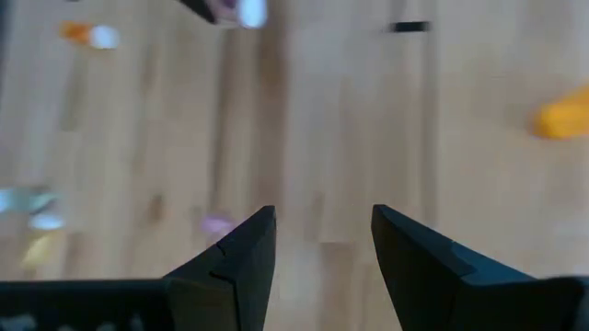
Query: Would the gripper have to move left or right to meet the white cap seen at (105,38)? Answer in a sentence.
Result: That's left.
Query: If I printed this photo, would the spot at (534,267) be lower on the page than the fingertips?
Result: Yes.
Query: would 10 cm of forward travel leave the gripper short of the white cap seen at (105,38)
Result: yes
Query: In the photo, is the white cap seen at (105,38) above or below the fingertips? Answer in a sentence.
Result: The white cap seen at (105,38) appears above the fingertips in the photo.
